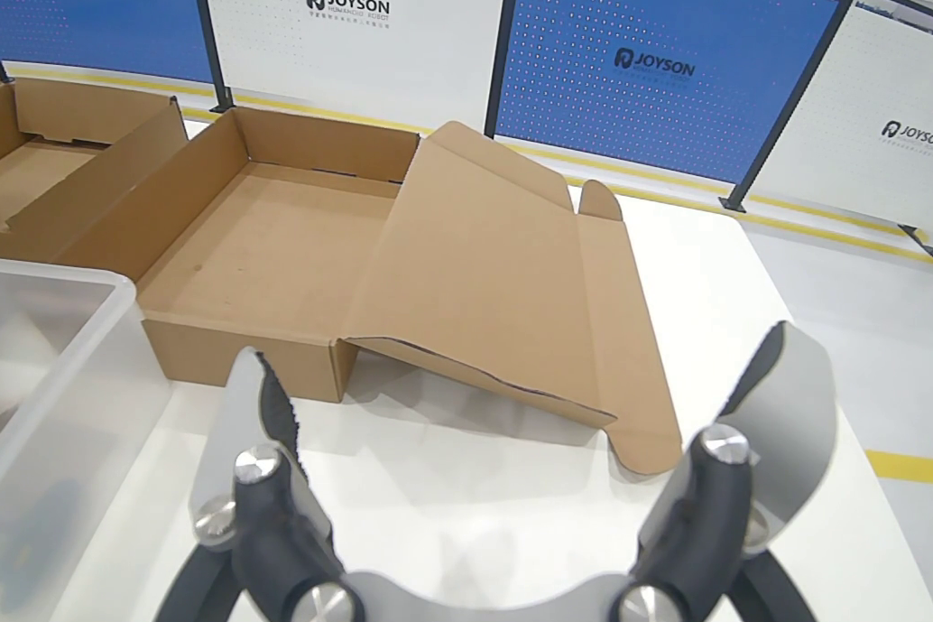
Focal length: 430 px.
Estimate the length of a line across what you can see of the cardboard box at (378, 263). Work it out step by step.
True span ≈ 48.0 cm
Edge pixels: (111, 209), (648, 318)
Span in the image = √((648 − 111)² + (318 − 209)²) = 548 px
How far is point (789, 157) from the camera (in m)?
2.269
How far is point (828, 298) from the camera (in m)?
1.940
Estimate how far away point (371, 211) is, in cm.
47.6
